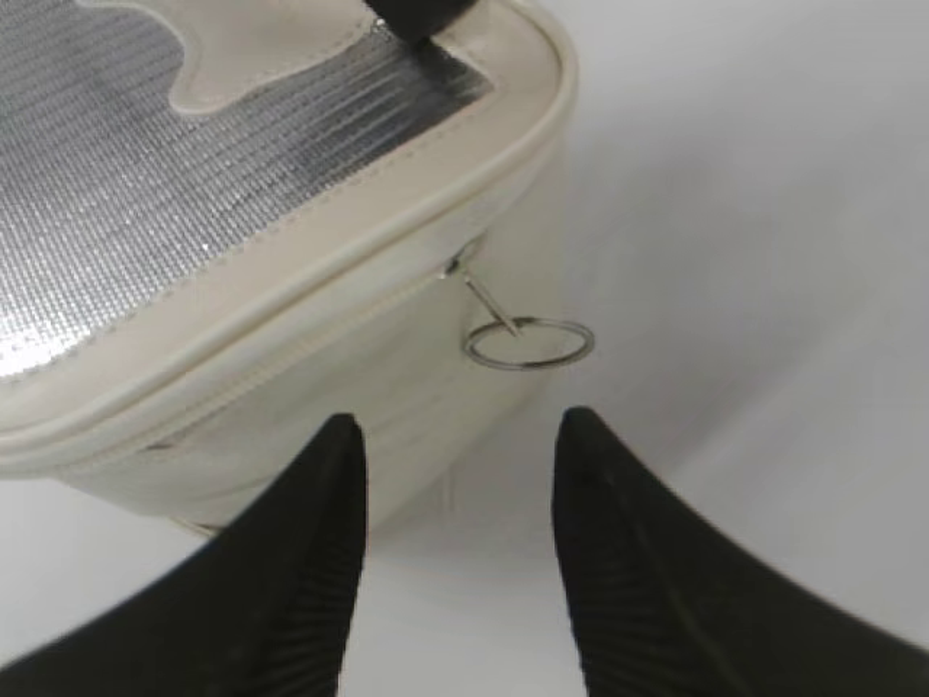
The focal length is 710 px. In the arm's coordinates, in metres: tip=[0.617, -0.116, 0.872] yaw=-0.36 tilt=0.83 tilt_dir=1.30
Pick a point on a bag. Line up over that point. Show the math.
Bag: pixel (269, 202)
Going straight down, the gripper lands at: (487, 535)
Error right in the image ≈ -0.032 m
Error up in the image ≈ 0.047 m
Image right, in the arm's axes = (cos(yaw), sin(yaw)) = (cos(-0.36), sin(-0.36)) = (0.936, -0.352)
Image up, in the arm's axes = (-sin(yaw), cos(yaw)) = (0.352, 0.936)
Move = error right * image right + error up * image up = -0.032 * (0.936, -0.352) + 0.047 * (0.352, 0.936) = (-0.013, 0.055) m
Goal = tip + move = (0.617, -0.116) + (-0.013, 0.055) = (0.604, -0.061) m
Length of the move = sqrt((-0.013)^2 + 0.055^2) = 0.057 m
Lined up before moving (within 0.02 m)? 0.057 >= 0.02, so no
